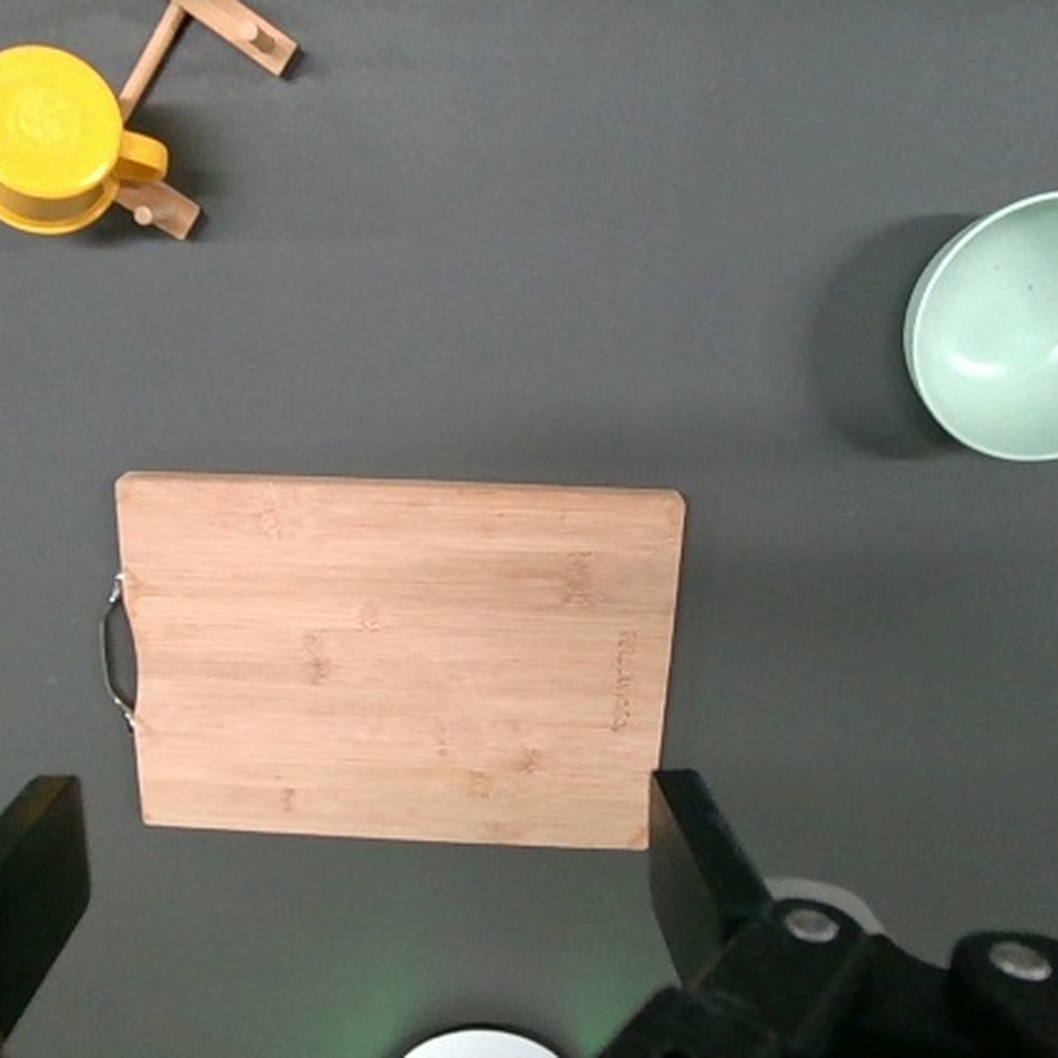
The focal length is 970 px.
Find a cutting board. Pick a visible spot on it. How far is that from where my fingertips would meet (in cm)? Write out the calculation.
Where the fingertips would meet: pixel (370, 835), depth: about 16.4 cm
Cutting board: pixel (415, 660), depth: about 58.6 cm
Forward = object depth - fingertip depth = 58.6 - 16.4 = 42.2 cm
Right of the fingertips: about 0.1 cm
Down from the fingertips: about 5.3 cm
Total distance = sqrt(forward^2 + right^2 + down^2) = sqrt(42.2^2 + 0.1^2 + 5.3^2) = 42.5 cm
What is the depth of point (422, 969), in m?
0.666
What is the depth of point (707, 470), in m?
0.560
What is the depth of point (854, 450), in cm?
55.3
